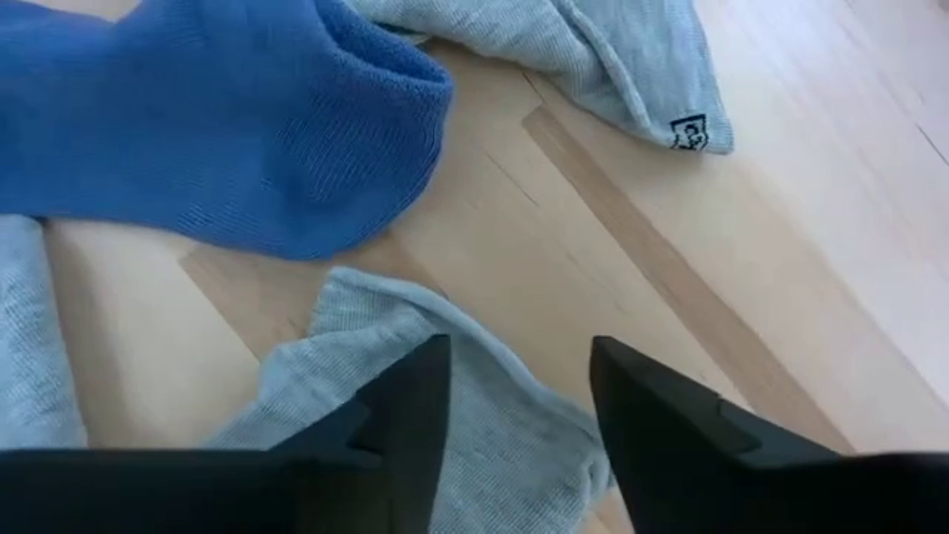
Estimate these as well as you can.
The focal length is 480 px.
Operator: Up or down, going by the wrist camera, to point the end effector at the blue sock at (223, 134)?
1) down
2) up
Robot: 2
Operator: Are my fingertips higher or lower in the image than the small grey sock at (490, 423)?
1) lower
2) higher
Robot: 2
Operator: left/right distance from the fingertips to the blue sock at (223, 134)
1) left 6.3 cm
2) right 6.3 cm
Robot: 1
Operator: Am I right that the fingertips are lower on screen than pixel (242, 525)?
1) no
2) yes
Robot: 1
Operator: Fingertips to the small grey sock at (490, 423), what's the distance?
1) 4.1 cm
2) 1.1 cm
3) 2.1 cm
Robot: 3
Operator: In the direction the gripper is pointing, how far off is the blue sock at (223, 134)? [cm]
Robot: 0.6 cm
